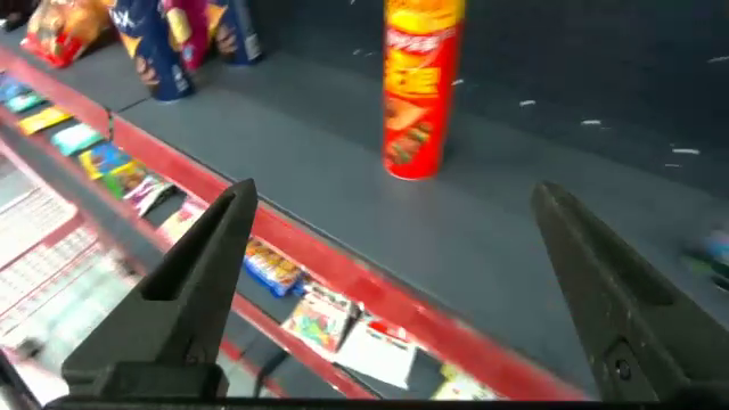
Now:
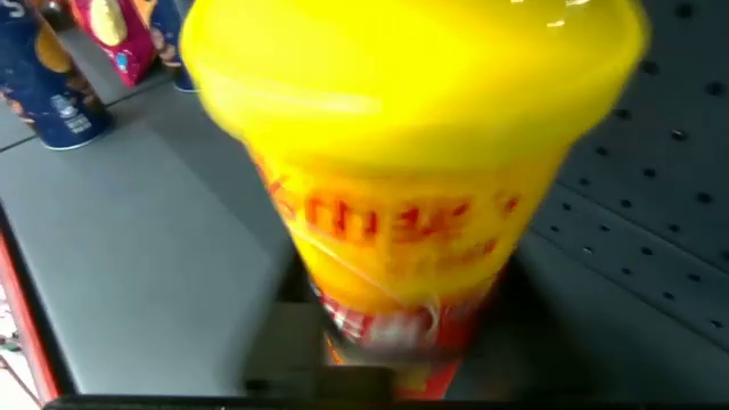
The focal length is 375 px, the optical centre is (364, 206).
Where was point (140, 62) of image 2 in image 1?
[200, 52]
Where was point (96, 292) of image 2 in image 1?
[236, 156]
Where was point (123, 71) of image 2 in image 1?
[188, 60]
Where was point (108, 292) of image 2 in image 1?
[243, 155]
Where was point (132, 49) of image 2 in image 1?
[195, 44]
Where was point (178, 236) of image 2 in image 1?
[269, 131]
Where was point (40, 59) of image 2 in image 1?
[169, 42]
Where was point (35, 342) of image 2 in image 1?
[215, 176]
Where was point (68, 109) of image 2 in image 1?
[179, 75]
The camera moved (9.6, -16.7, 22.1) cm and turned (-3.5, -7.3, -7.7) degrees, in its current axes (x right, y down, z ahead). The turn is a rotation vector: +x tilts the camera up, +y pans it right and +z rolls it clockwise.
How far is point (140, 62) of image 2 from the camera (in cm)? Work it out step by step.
In image 1: (200, 52)
Lens distortion: small
Without the rotation = (200, 52) rotated by (3.5, 7.3, 7.7) degrees = (273, 14)
Shift in x = 273 - 140 = 133 px
Pixels from centre = 273 - 364 = -91 px
Depth = (focal length * move right - pixels from centre * move ahead) / shift = (375 * 9.6 - (-91) * 22.1) / 133 = (3600 - (-2011.1)) / 133 = 5611.1 / 133 = 42.2 cm
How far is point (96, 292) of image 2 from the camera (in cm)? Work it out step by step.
In image 1: (236, 156)
Lens distortion: small
Without the rotation = (236, 156) rotated by (3.5, 7.3, 7.7) degrees = (295, 121)
Shift in x = 295 - 96 = 199 px
Pixels from centre = 295 - 364 = -69 px
Depth = (focal length * move right - pixels from centre * move ahead) / shift = (375 * 9.6 - (-69) * 22.1) / 199 = (3600 - (-1524.9)) / 199 = 5124.9 / 199 = 25.8 cm
